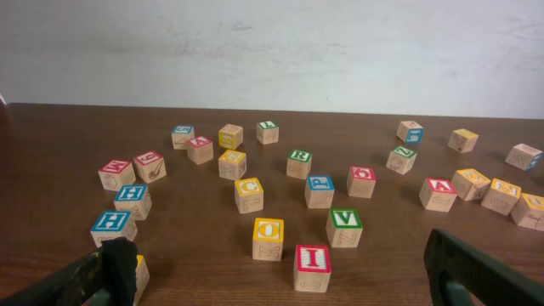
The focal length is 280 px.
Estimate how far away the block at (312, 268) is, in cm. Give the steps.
True size ≈ 3.3 cm
Endpoints: (294, 268), (331, 268)
Apparent size = 331 - 294 = 37 px
Depth = focal length × true size / apparent size = 280 × 3.3 / 37 = 25.0 cm
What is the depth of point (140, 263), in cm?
9.0
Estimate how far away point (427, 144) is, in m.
0.523
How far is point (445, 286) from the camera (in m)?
0.080
